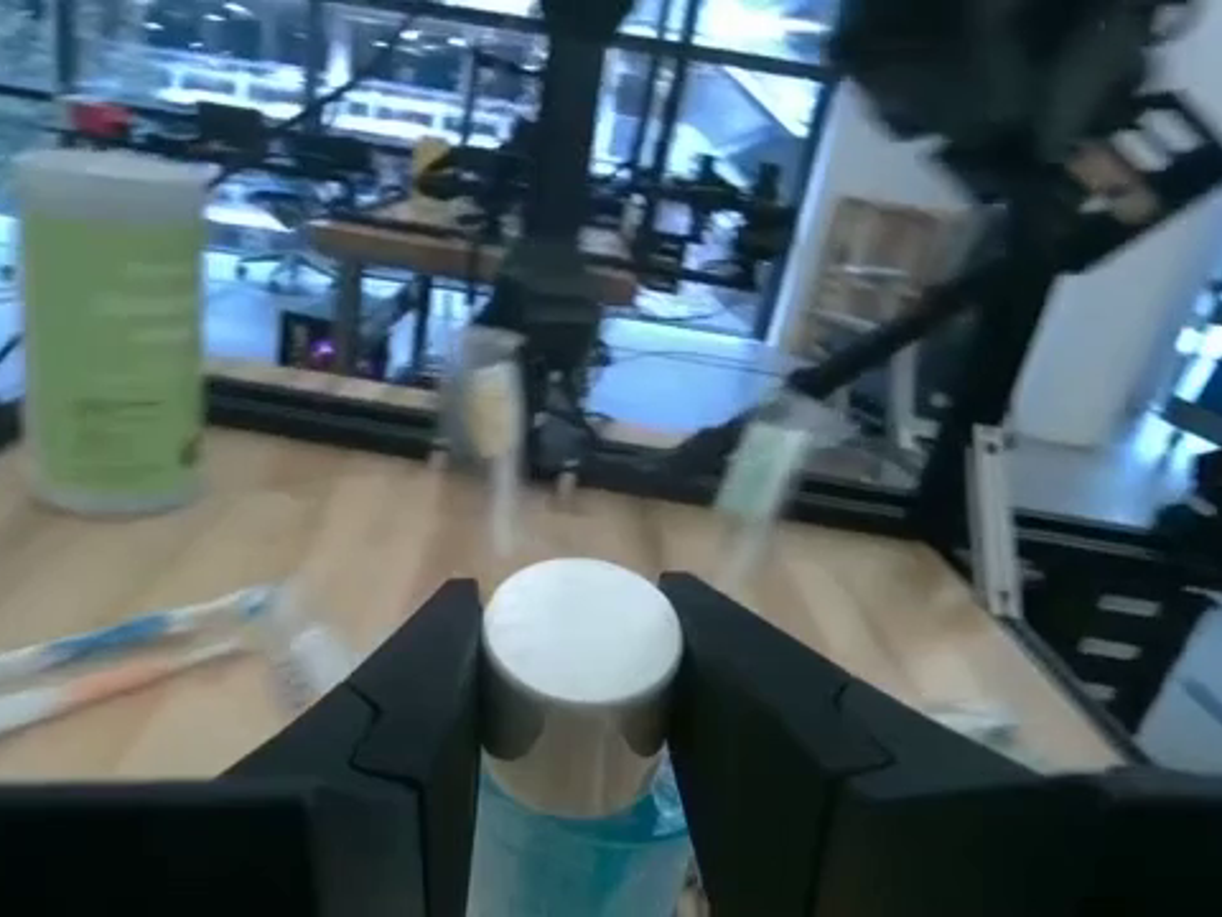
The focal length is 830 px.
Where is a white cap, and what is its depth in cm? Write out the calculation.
Location: (581, 625)
Endpoints: (578, 816), (584, 562)
Span in pixels = sqrt((584 - 578)**2 + (816 - 562)**2) = 254 px
Physical span ~ 2.8 cm
Depth = focal length * physical span / span in pixels = 830 * 2.8 / 254 = 9.1 cm
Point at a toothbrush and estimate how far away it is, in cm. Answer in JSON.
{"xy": [141, 632], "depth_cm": 40.9}
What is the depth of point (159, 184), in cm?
46.7
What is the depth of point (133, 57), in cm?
426.9
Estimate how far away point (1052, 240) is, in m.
0.300
